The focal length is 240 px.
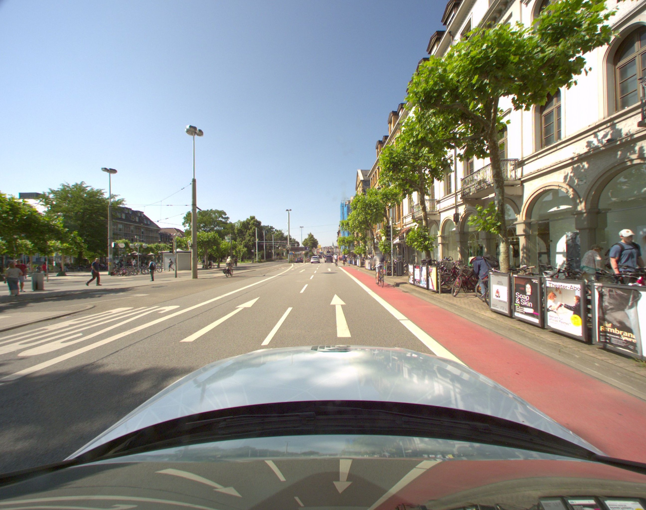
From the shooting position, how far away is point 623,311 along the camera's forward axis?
3.23m

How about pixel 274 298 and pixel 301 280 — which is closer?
pixel 274 298

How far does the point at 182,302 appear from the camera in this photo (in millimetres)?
8896

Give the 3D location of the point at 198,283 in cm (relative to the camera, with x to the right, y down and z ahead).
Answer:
(-879, 197, 1641)

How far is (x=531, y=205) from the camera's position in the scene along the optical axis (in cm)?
1026

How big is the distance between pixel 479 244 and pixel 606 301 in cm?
1319

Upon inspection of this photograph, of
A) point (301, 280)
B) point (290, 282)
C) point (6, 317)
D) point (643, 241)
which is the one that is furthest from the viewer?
point (301, 280)

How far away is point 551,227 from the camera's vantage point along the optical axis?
1072 cm

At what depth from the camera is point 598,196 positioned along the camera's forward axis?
785cm

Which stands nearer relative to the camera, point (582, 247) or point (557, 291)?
point (557, 291)

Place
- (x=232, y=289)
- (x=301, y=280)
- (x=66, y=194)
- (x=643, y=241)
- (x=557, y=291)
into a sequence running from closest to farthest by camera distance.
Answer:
1. (x=557, y=291)
2. (x=643, y=241)
3. (x=232, y=289)
4. (x=301, y=280)
5. (x=66, y=194)

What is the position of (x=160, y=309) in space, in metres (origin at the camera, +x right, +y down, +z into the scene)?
(-5.36, 1.77, 7.76)

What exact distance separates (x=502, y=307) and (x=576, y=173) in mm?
6621

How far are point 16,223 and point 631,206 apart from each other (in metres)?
25.2

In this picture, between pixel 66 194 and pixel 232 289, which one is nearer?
pixel 232 289

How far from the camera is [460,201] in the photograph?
15.3 m

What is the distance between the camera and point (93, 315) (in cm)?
720

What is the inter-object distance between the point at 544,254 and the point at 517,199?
13.5 feet

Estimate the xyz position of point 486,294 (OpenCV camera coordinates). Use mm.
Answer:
(4005, 1021, 6085)

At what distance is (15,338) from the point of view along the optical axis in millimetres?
5155

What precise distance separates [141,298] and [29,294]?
7997mm

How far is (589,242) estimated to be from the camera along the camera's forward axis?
7995 millimetres

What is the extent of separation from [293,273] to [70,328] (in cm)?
1743
